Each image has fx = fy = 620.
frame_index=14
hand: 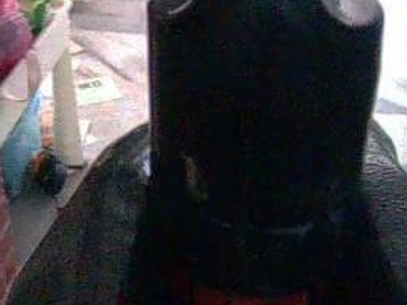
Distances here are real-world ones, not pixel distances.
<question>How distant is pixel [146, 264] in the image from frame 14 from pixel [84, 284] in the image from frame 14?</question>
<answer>0.8 cm</answer>
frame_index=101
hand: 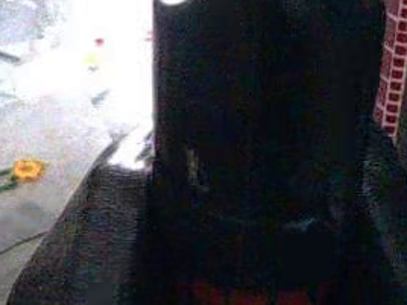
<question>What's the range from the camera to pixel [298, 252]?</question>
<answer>6.4 cm</answer>
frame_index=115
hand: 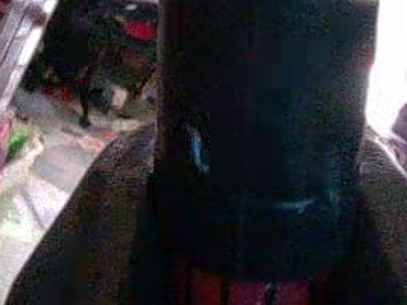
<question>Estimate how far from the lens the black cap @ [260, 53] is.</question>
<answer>5.8 cm</answer>
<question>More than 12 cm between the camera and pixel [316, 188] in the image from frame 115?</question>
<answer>no</answer>
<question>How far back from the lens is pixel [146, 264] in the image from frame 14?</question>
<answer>6.5 cm</answer>
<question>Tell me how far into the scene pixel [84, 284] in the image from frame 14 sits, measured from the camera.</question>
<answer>5.9 cm</answer>
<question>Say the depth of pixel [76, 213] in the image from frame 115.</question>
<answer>7.2 cm</answer>
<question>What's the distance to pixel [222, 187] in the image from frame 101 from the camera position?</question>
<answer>6.1 cm</answer>
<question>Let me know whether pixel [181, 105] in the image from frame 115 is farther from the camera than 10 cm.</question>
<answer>no</answer>
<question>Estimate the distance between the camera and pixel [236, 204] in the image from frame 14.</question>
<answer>6.4 cm</answer>
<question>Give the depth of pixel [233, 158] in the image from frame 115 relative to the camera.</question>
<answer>6.2 cm</answer>
